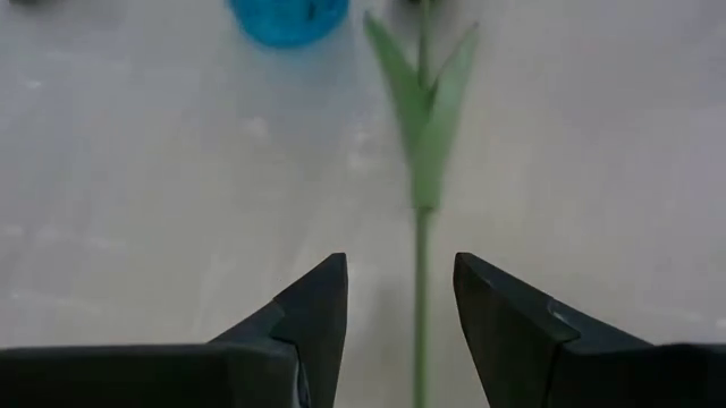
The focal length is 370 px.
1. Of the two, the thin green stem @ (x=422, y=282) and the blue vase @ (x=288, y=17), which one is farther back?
The blue vase sits farther back.
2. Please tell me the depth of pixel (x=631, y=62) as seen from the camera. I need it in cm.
It's 17.8 centimeters away.
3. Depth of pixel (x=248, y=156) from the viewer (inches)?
I'd estimate 7.1 inches.
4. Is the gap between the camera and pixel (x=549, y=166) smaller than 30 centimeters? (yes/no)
yes
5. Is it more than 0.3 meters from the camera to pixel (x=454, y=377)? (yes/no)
no
